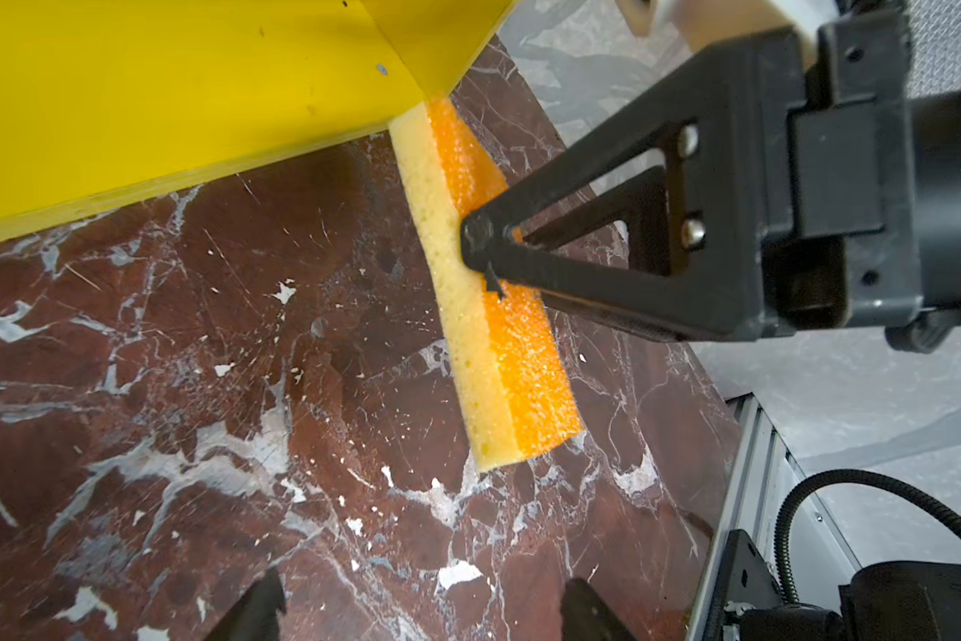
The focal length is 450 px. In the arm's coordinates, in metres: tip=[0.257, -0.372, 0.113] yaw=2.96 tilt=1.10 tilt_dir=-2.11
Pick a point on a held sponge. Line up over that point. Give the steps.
Held sponge: pixel (503, 365)
Spot straight below the gripper: (258, 618)
Error right in the image ≈ 0.030 m
Error up in the image ≈ 0.060 m
Image right, in the arm's axes = (cos(yaw), sin(yaw)) = (cos(2.96), sin(2.96)) = (-0.984, 0.181)
Image up, in the arm's axes = (-sin(yaw), cos(yaw)) = (-0.181, -0.984)
Move = error right * image right + error up * image up = 0.030 * (-0.984, 0.181) + 0.060 * (-0.181, -0.984) = (-0.040, -0.054) m
Target = tip + move = (0.257, -0.372) + (-0.040, -0.054) = (0.217, -0.426) m
Length of the move = sqrt((-0.040)^2 + (-0.054)^2) = 0.067 m
Lined up already (within 0.02 m)? 0.067 >= 0.02, so no
